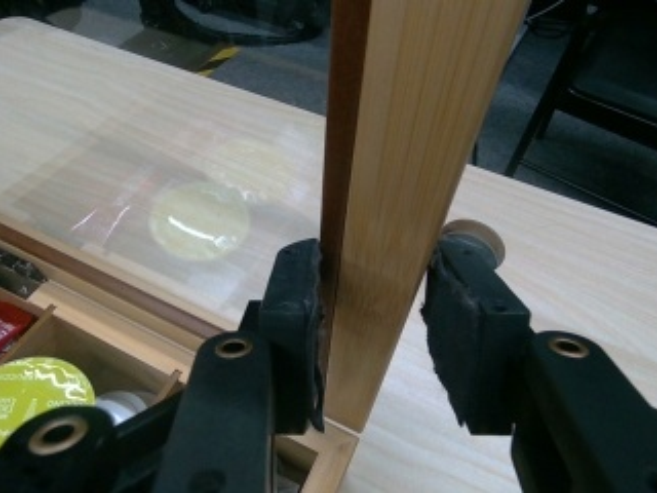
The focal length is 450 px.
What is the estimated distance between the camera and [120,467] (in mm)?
62

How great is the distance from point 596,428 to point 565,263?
1.009ft

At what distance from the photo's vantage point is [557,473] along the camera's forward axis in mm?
60

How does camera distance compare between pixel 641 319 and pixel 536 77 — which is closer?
pixel 641 319

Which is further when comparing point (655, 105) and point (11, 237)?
point (655, 105)

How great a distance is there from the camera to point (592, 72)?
0.869 meters

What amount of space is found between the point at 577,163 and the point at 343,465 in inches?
55.99

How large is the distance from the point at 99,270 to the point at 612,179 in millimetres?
1458

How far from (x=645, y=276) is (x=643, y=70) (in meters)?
0.768

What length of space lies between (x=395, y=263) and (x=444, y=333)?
0.018 metres

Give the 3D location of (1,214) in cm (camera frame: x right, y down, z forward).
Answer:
(-15.4, -1.5, 21.0)

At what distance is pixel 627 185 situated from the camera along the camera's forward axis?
1.284 metres

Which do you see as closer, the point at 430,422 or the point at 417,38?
the point at 417,38

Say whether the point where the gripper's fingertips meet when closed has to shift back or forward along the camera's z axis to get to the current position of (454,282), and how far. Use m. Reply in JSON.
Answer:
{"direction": "back", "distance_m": 0.032}

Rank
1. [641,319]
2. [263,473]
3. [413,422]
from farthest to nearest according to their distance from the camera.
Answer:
[641,319], [413,422], [263,473]

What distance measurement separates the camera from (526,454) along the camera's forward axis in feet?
0.221

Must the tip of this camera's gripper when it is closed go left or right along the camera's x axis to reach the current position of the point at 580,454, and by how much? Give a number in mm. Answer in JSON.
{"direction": "right", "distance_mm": 18}

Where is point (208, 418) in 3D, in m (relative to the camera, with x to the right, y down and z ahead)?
(-0.014, 0.021, 0.054)

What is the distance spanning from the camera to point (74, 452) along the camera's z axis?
5.3 cm

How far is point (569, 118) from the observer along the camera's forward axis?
1455 millimetres

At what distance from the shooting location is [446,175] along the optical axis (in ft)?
0.215

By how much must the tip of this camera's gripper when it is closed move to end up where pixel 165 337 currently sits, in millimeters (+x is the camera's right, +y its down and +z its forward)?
(-82, 34, 85)

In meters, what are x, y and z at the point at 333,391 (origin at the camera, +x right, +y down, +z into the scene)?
(0.002, 0.045, 0.138)

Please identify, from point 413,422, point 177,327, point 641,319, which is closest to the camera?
point 177,327

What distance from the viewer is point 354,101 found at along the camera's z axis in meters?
0.066

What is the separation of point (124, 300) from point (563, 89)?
953 millimetres

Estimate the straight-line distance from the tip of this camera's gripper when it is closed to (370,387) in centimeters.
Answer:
3.3
